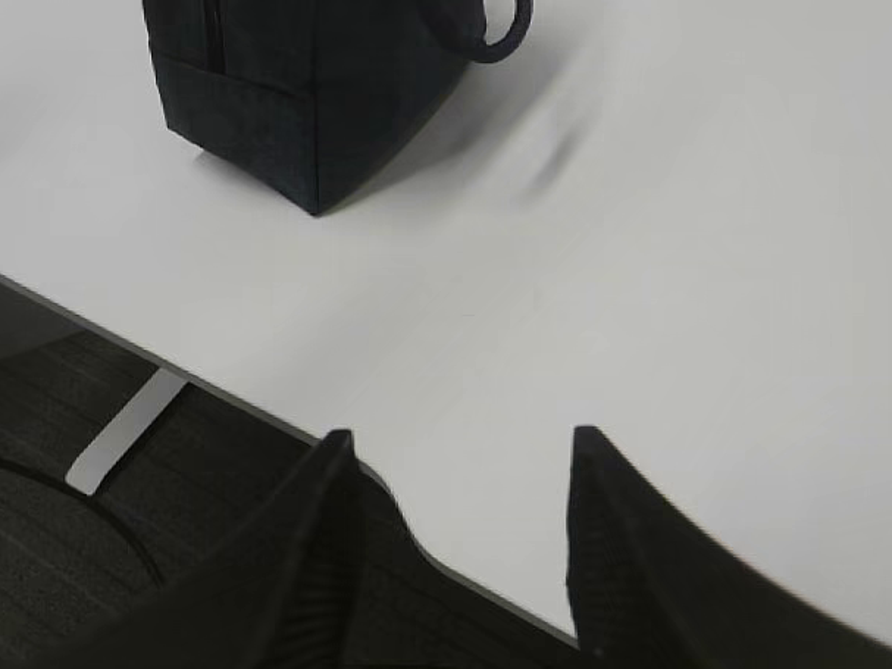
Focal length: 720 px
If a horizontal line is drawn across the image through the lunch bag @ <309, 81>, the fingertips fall below it.
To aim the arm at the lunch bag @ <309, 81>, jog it 73mm to the left and 33mm up.
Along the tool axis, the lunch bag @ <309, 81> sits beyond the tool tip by 301mm.
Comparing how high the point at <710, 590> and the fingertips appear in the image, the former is lower.
